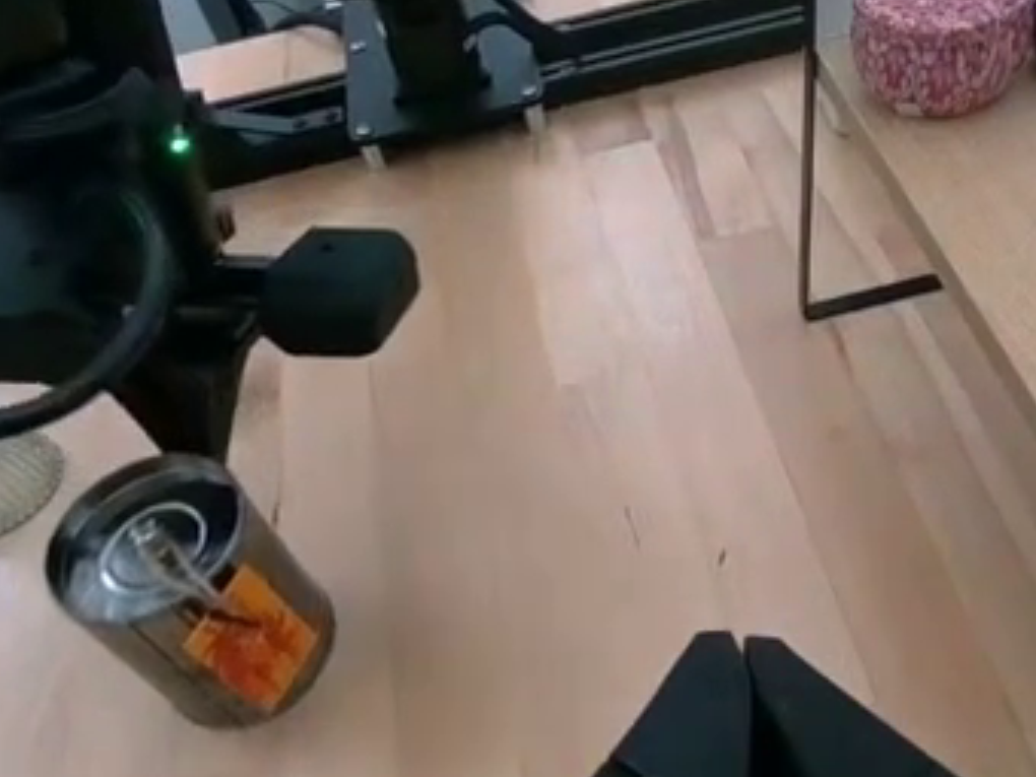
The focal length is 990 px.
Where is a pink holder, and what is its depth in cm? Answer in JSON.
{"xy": [940, 31], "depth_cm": 32.1}
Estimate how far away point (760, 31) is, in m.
0.642
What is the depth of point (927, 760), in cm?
7.5
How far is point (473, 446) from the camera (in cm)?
48.4
